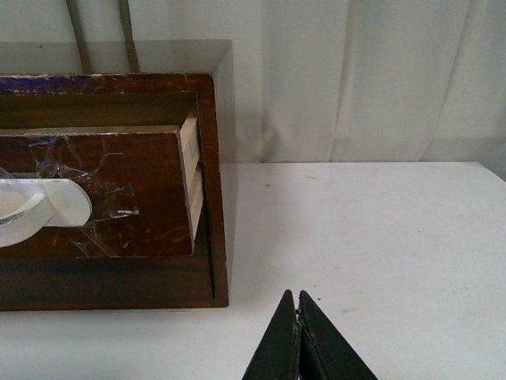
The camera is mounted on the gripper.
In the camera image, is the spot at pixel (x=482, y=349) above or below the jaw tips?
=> The spot at pixel (x=482, y=349) appears below the jaw tips in the camera image.
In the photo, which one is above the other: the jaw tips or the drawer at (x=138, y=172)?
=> In the photo, the drawer at (x=138, y=172) is above the jaw tips.
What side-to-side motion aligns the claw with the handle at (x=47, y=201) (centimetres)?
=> 12.2 cm left, more or less.
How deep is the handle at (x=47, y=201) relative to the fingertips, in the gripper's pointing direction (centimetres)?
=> Approx. 9.5 cm.
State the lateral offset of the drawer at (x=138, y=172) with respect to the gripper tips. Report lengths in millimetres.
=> From here, 72 mm left.
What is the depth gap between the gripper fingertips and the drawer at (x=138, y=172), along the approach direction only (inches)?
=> Looks like 4.0 in.
